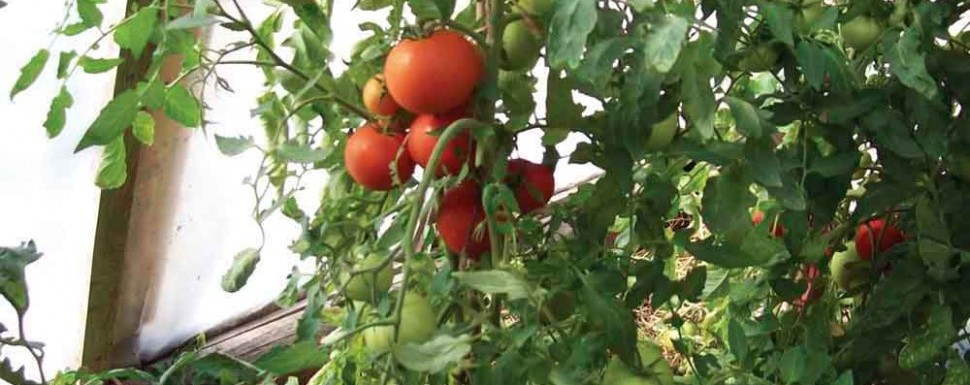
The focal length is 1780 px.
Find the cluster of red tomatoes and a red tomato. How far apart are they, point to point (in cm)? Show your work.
Cluster of red tomatoes: pixel (432, 109), depth ≈ 142.9 cm
Red tomato: pixel (433, 72), depth ≈ 139.3 cm
Offset in the image plane ≈ 2.7 cm
Depth offset = 142.9 - 139.3 = 3.6 cm
Straight-line distance = sqrt(offset in the image plane^2 + depth offset^2) = sqrt(2.7^2 + 3.6^2) = 4.5 cm
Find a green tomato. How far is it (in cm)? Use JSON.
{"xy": [409, 326], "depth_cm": 144.1}
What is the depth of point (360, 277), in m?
1.51
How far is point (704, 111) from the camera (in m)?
1.37
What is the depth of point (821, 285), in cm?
184.2
